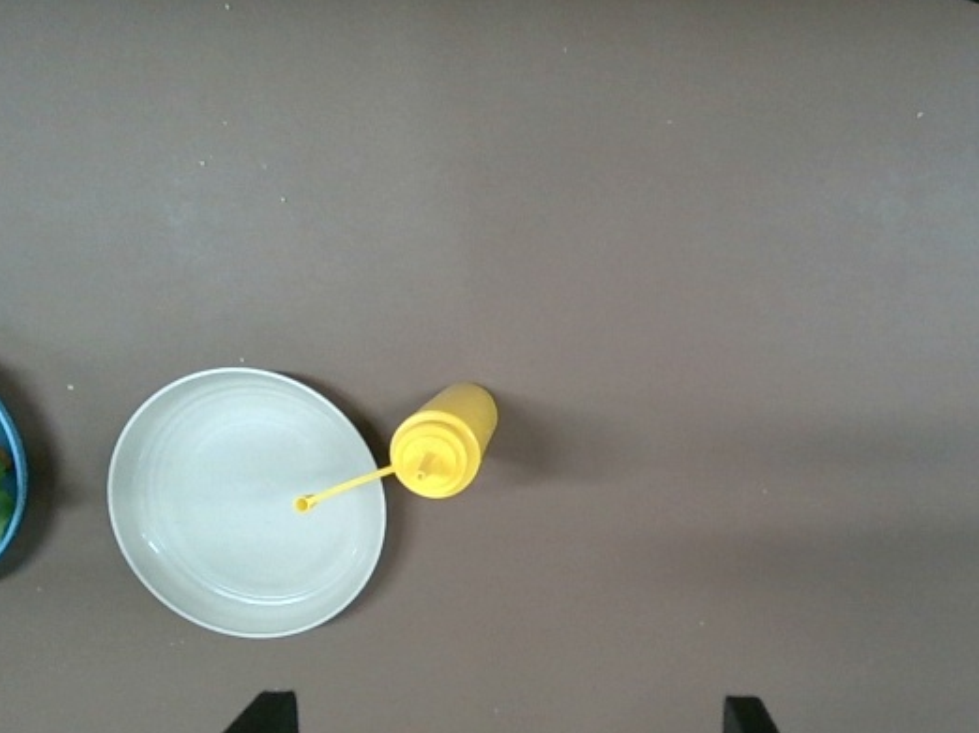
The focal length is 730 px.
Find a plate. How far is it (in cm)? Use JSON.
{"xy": [212, 460], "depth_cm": 52.2}
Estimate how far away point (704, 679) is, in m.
0.560
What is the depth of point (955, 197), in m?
0.489
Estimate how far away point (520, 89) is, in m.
0.477
